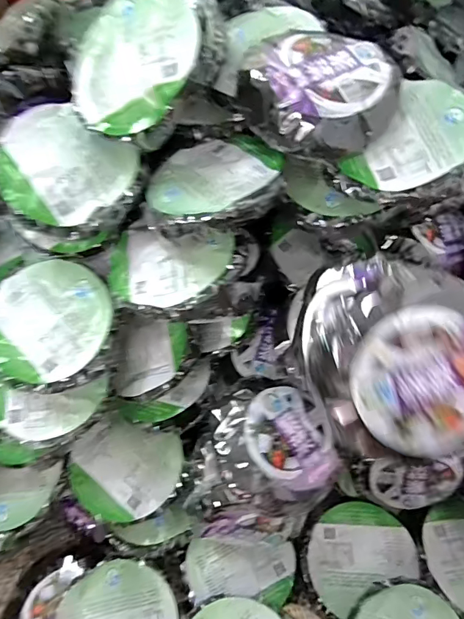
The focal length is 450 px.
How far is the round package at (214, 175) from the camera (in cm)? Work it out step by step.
Endpoints: (147, 188), (282, 180)
True span: about 15.3 cm
Span in pixels = sqrt((282 - 147)^2 + (188 - 180)^2) = 135 px
Depth = focal length * true span / span in pixels = 450 * 15.3 / 135 = 51.0 cm
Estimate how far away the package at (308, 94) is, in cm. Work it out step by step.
Endpoints: (234, 97), (398, 97)
True span: about 17.1 cm
Span in pixels = 398 - 234 = 164 px
Depth = focal length * true span / span in pixels = 450 * 17.1 / 164 = 46.9 cm
